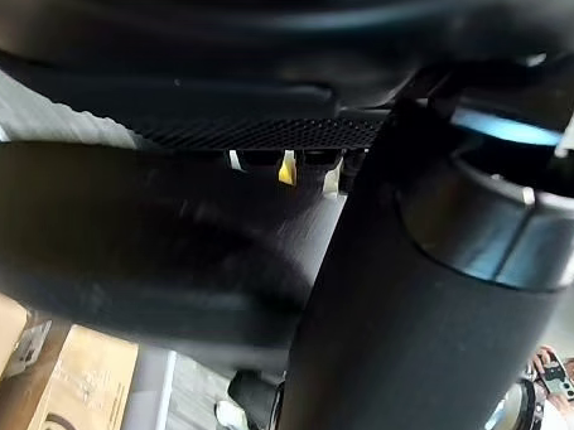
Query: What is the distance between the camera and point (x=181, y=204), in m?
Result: 0.101 metres
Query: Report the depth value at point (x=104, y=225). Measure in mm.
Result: 101 millimetres
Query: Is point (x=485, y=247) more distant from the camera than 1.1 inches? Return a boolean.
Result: True
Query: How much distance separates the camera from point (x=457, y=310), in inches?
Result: 2.6 inches
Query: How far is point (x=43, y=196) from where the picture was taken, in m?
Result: 0.103 metres
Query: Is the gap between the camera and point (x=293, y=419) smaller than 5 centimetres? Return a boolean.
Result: False
